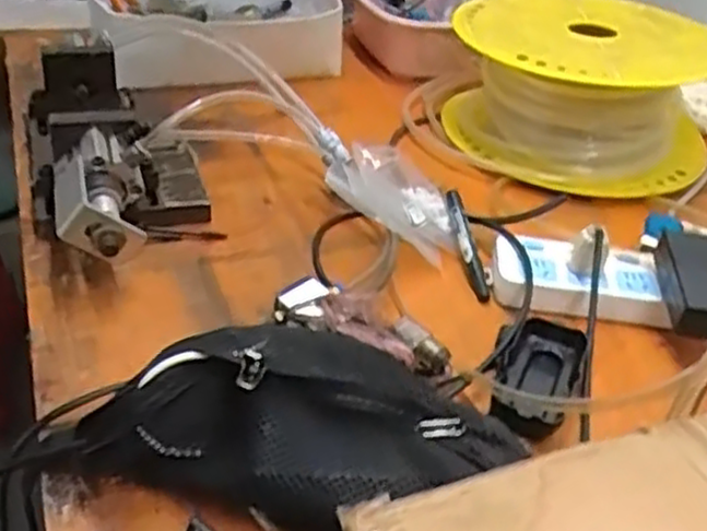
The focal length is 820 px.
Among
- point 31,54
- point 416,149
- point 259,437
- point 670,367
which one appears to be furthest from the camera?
point 31,54

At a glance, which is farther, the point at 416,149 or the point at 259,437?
the point at 416,149

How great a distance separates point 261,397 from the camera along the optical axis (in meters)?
0.465

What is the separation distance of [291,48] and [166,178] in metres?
0.385

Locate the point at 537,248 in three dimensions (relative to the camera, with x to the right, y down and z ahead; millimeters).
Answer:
(161, -15, 712)

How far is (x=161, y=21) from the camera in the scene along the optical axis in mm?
871

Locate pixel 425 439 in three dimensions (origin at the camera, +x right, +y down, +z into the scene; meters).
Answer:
(0.042, 0.102, 0.477)

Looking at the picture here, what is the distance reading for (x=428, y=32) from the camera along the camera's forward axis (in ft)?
3.514

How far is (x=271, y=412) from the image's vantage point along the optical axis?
46.7 centimetres

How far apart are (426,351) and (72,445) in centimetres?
24.8

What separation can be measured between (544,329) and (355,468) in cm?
24.1

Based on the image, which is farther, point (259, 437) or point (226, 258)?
point (226, 258)

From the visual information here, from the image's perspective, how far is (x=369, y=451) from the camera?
0.474 meters

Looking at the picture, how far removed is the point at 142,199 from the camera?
0.719 metres

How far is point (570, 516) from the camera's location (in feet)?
1.110

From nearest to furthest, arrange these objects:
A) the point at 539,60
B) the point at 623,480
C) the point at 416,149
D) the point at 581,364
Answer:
the point at 623,480, the point at 581,364, the point at 539,60, the point at 416,149

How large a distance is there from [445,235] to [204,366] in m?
0.331

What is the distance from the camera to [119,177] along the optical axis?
68.6 cm

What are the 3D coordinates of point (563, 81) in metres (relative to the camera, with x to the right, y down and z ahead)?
(0.210, -0.185, 0.813)

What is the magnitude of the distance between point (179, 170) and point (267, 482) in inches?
16.36

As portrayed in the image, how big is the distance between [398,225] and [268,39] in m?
0.447

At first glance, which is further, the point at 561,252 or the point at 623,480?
the point at 561,252

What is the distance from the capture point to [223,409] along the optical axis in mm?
472
